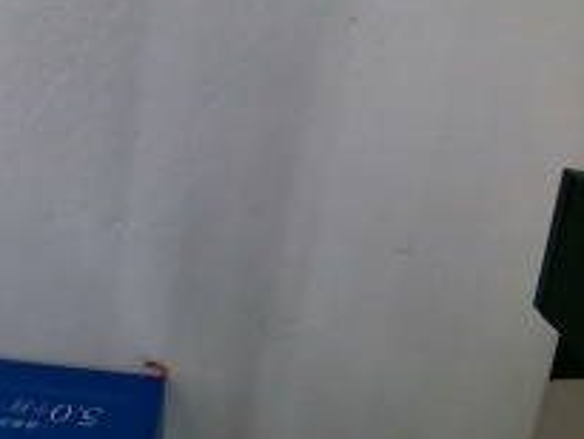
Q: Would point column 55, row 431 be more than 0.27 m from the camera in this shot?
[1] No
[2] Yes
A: 1
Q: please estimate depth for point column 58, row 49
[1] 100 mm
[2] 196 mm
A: 2
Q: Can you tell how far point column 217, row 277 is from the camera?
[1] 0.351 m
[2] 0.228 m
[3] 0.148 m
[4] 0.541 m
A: 2
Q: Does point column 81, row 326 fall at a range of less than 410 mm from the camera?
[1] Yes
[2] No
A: 1
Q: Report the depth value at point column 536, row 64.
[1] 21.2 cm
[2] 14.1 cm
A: 1
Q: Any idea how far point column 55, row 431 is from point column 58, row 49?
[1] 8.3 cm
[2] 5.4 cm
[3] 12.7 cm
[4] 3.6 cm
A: 3
